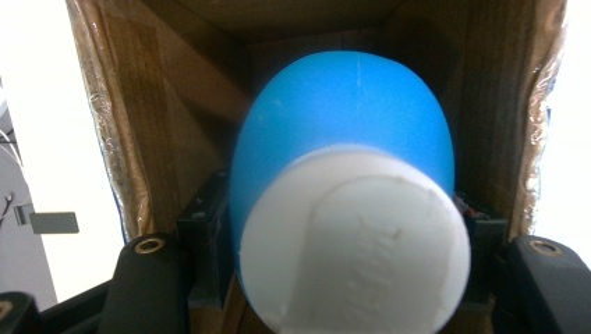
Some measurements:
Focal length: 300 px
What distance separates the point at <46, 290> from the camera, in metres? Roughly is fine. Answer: The camera is 0.30 m from the point at <46, 290>.
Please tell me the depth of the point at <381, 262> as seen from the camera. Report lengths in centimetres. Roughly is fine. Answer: 6 cm, roughly.
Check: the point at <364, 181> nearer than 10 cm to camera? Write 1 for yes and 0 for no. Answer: 1
